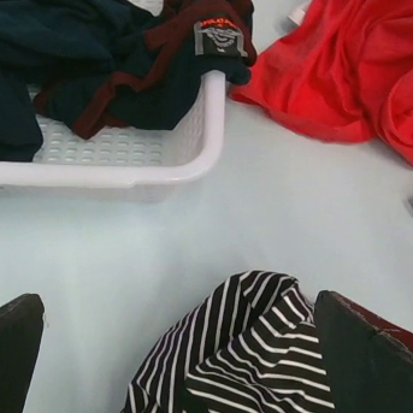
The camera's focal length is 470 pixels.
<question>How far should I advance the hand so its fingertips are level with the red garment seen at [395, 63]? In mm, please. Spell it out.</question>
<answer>Three hundred thirty-eight millimetres</answer>
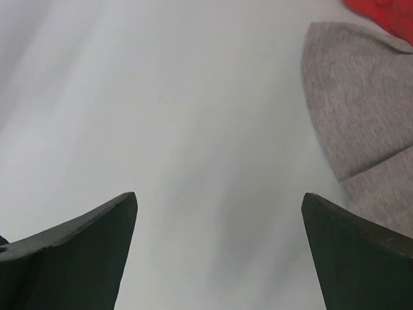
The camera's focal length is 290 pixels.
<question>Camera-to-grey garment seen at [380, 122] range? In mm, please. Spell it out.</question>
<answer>Two hundred twenty-seven millimetres</answer>
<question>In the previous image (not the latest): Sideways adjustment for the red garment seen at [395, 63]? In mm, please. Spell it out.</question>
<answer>Right: two hundred six millimetres</answer>
